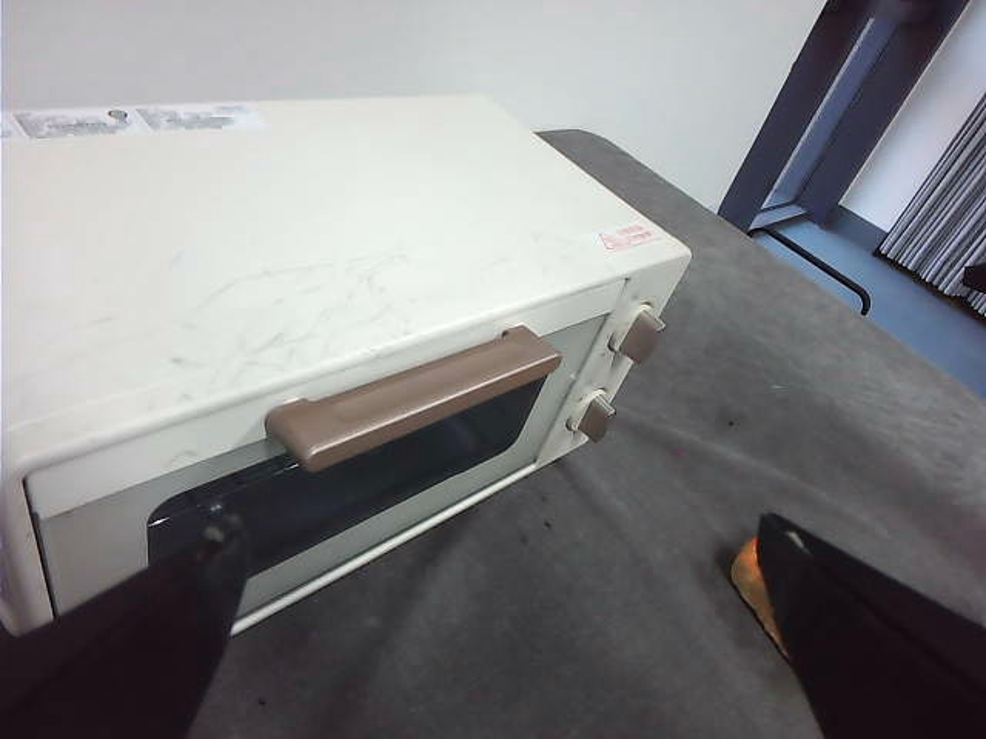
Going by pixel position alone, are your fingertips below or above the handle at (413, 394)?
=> Below
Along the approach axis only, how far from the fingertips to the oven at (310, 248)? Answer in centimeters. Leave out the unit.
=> 20.2
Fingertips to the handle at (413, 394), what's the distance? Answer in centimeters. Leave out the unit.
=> 16.0
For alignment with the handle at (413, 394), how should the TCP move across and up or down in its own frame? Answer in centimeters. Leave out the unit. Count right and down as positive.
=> [-3.7, 3.5]
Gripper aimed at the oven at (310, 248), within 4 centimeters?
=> No
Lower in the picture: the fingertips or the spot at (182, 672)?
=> The spot at (182, 672)
